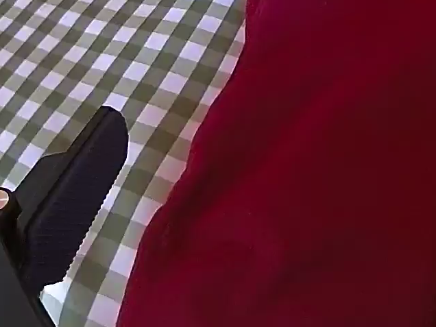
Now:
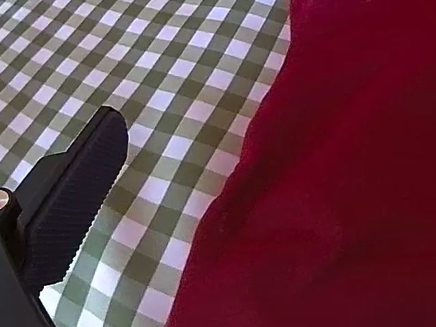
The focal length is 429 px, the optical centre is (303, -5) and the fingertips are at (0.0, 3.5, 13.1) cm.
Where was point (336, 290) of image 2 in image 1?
[281, 302]
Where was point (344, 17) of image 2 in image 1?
[299, 20]
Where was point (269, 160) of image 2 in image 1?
[218, 166]
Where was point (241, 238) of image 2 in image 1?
[187, 246]
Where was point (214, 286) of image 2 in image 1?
[160, 294]
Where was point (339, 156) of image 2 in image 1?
[288, 165]
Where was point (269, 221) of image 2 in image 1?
[216, 229]
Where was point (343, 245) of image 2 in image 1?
[288, 257]
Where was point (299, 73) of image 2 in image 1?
[252, 76]
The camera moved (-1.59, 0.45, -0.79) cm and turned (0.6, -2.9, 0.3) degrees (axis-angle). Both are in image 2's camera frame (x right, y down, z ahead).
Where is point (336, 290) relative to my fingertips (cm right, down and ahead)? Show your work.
Same point in image 1: (281, 302)
Lens distortion: too large to triangulate
Depth ≈ 15.5 cm
Right of the camera ≈ 1.4 cm
Down from the camera ≈ 12.9 cm
Offset = (right, down, depth) - fingertips = (1.4, 12.9, 15.5) - (0.0, 3.5, 13.1) = (1.4, 9.4, 2.4) cm
Between the fingers? no
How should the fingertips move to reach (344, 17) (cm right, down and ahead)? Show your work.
Same point in image 1: (299, 20)
Lens distortion: small
Corrected for the turn = (299, 20) rotated by (-0.6, 2.9, -0.3) degrees = (321, 24)
Parallax in x = 321 - 344 = -23 px
Pixels from centre = 321 - 303 = 18 px
Depth = (focal length × move right - pixels from centre × move ahead) / parallax = (429 × (-1.59) - 18 × (-0.79)) / (-23) = (-682.11 - (-14.22)) / (-23) = -667.89 / (-23) = 29.0 cm
Right of the camera = (x - centre x) × depth / focal length = (344 - 303) × 29.0 / 429 = 2.8 cm
Down from the camera = (y - centre y) × depth / focal length = (17 - (-5)) × 29.0 / 429 = 1.5 cm
Offset = (right, down, depth) - fingertips = (2.8, 1.5, 29.0) - (0.0, 3.5, 13.1) = (2.8, -2.0, 15.9) cm
Between the fingers? no
